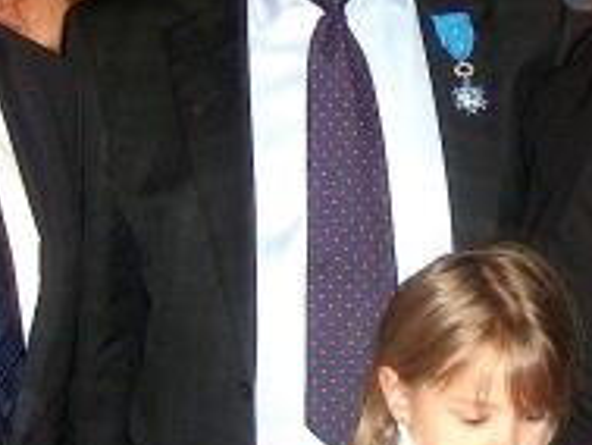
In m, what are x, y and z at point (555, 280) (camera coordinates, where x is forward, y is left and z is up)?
(2.14, -0.39, -0.09)

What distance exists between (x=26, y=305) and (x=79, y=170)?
1.00 feet

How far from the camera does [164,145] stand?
8.08ft

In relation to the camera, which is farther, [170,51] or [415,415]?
[170,51]

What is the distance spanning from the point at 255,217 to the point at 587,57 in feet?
2.05

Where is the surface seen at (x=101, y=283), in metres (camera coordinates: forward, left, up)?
(2.49, 0.33, -0.10)

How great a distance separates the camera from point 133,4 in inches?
102

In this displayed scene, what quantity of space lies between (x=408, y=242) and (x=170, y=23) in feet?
1.91

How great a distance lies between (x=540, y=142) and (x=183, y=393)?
0.72m

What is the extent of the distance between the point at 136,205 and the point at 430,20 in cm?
61

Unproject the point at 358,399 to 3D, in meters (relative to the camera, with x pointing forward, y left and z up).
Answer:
(2.34, -0.10, -0.28)

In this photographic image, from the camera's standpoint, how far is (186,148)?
2447 millimetres

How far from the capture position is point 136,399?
99.7 inches

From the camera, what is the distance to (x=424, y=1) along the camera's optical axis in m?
2.56

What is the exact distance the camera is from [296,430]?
2379mm

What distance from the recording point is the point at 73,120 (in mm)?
2516

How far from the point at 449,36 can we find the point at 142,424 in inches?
33.4

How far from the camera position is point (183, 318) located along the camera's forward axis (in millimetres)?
2405

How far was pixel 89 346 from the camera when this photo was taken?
250 cm
